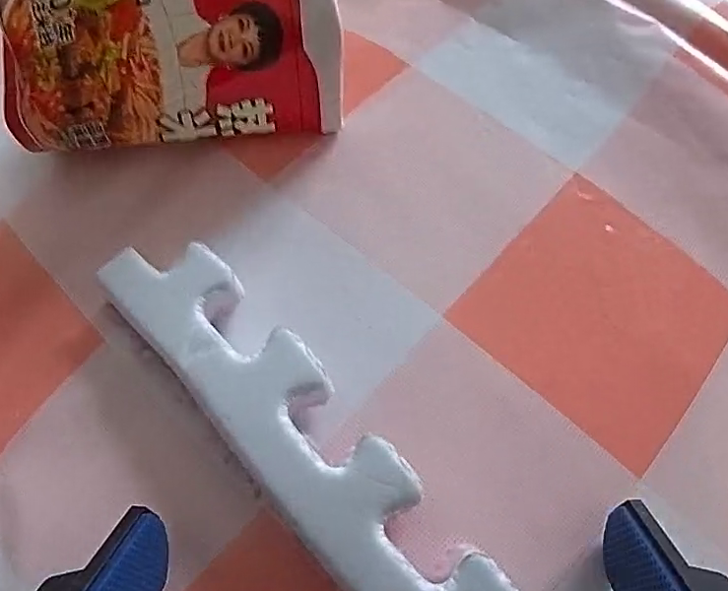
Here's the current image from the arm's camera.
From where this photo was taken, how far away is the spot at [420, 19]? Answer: ~17.3 cm
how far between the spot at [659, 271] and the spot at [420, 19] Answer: ~10.3 cm
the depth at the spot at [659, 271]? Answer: ~13.5 cm
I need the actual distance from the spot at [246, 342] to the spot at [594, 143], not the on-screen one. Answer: ~10.3 cm
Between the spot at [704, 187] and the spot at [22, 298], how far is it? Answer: ~18.2 cm
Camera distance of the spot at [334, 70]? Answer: ~13.8 cm
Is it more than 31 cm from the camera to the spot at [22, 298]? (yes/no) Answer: No
